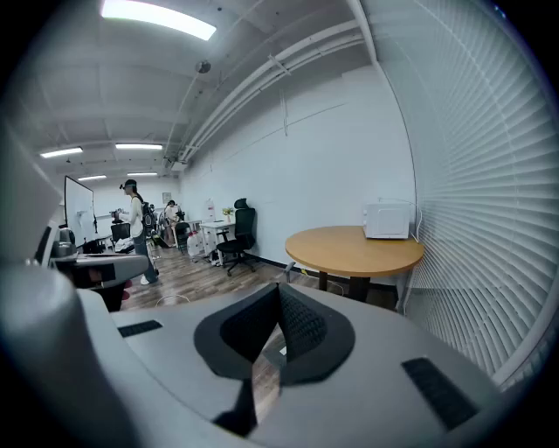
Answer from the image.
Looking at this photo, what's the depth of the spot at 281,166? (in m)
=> 1.82 m
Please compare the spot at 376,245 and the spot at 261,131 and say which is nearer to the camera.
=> the spot at 376,245
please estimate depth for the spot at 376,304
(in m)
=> 1.04 m
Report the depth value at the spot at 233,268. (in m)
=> 2.22 m
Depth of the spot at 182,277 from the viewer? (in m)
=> 1.83 m
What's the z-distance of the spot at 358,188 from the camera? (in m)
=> 1.27 m
